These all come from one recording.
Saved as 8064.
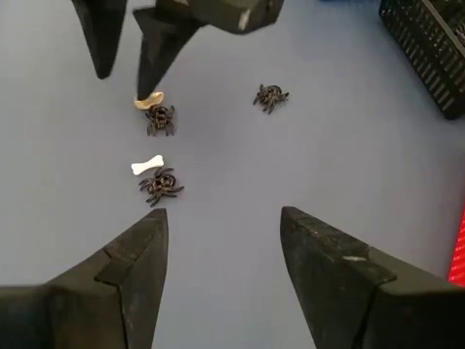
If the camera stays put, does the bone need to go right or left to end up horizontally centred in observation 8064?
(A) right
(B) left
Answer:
(A) right
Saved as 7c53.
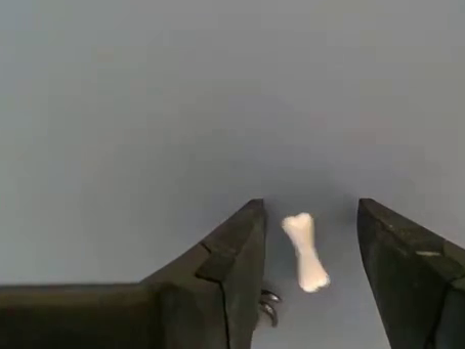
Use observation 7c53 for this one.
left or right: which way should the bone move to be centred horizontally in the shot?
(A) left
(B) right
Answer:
(A) left
